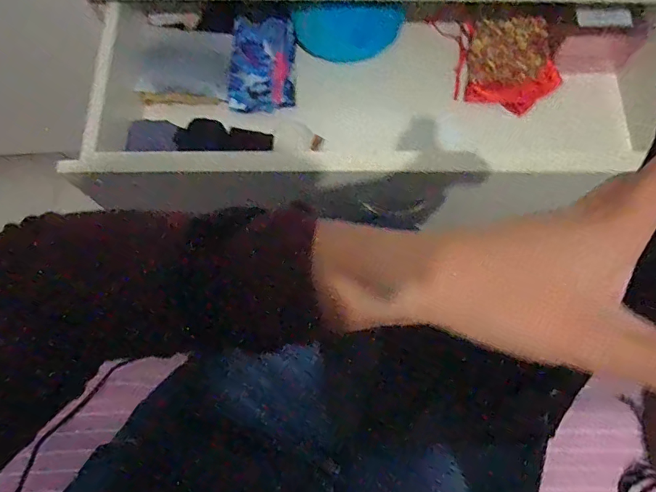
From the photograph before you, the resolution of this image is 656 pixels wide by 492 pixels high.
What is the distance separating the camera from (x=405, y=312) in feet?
0.56

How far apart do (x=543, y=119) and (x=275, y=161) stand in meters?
0.48

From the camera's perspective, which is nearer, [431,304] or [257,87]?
[431,304]

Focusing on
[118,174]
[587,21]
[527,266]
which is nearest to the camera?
[527,266]

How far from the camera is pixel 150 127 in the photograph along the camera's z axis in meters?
0.70

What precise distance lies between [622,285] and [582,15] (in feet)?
2.37

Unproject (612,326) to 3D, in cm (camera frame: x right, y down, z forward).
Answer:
(10.0, 2.8, 15.4)

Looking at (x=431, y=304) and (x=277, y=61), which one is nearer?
(x=431, y=304)

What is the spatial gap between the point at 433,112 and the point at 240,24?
1.204 ft

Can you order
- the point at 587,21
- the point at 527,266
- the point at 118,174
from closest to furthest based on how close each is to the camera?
the point at 527,266 < the point at 118,174 < the point at 587,21

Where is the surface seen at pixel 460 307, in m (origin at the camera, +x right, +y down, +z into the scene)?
(0.052, 0.024, 0.171)

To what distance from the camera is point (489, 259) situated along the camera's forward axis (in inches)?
6.62

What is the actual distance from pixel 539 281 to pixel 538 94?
2.326ft

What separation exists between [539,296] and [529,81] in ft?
2.35

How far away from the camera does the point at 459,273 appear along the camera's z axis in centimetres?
16.9

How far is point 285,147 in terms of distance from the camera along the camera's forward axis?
0.67 m

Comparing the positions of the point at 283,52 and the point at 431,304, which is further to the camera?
the point at 283,52

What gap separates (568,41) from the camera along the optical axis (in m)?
0.72

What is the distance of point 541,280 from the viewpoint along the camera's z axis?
6.43 inches

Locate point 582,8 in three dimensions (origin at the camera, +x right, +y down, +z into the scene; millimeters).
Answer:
(404, -376, 699)

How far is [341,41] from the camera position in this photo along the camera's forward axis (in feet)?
2.57

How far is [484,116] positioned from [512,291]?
690mm

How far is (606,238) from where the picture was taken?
0.17 m
